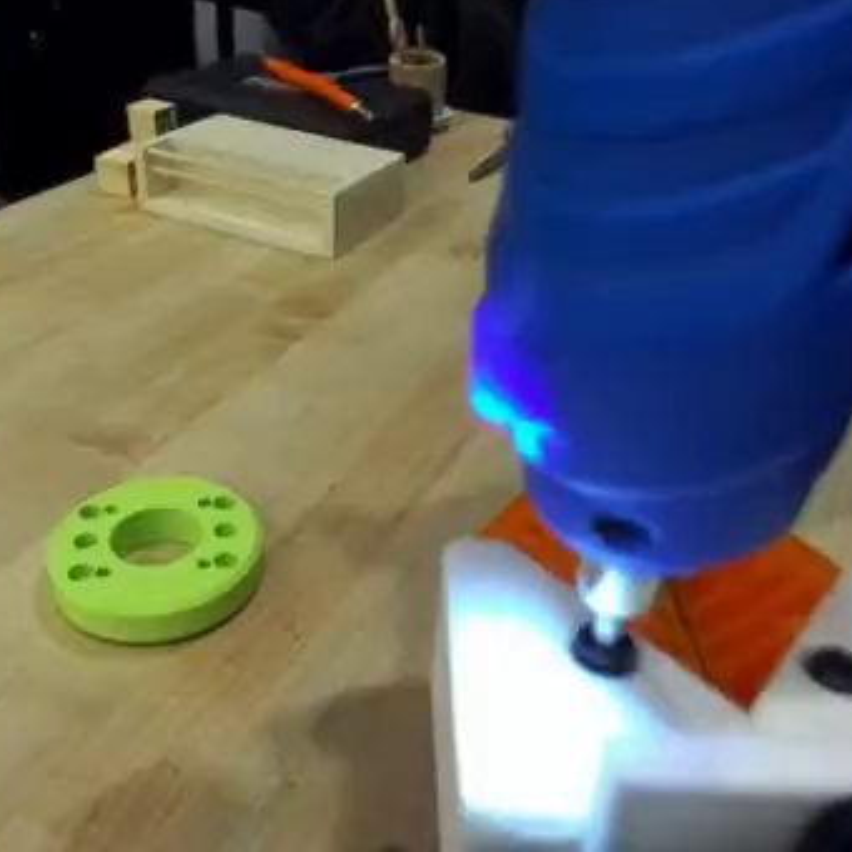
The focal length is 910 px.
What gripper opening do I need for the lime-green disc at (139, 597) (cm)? 8.6 cm
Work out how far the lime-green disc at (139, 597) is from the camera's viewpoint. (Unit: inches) 14.1 in
